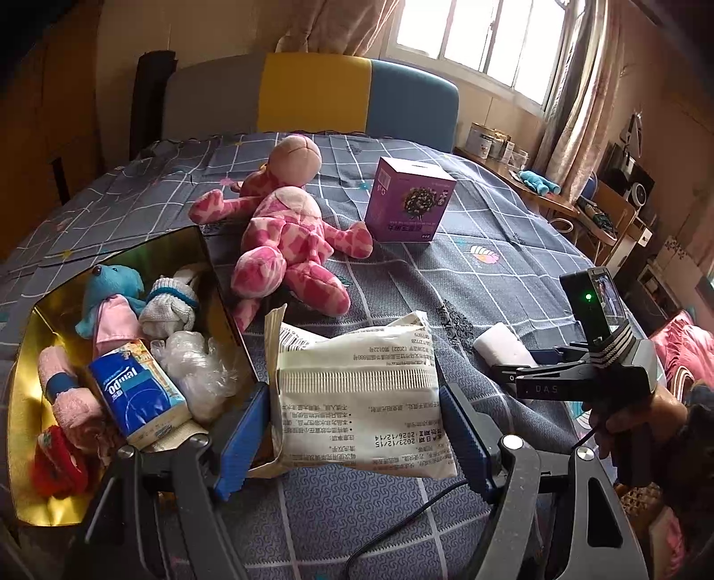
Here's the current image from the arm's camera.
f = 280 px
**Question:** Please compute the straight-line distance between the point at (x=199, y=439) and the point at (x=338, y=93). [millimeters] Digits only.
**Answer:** 1009

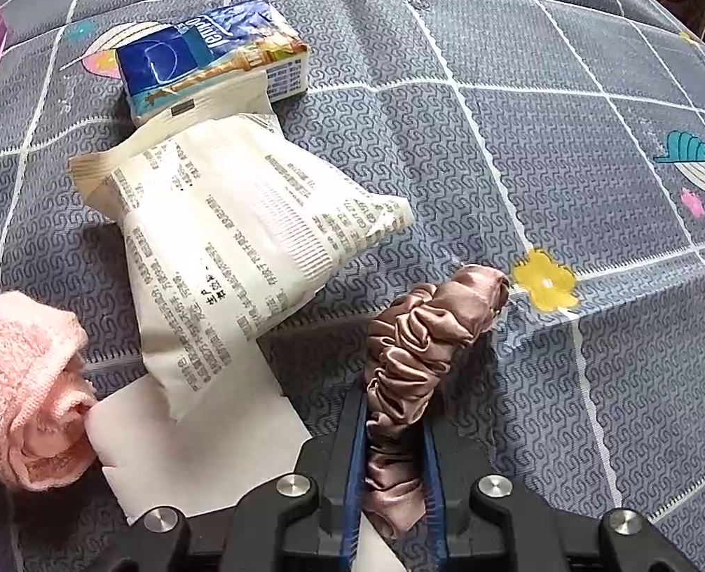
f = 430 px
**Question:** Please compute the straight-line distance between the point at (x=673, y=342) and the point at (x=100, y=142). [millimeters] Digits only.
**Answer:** 254

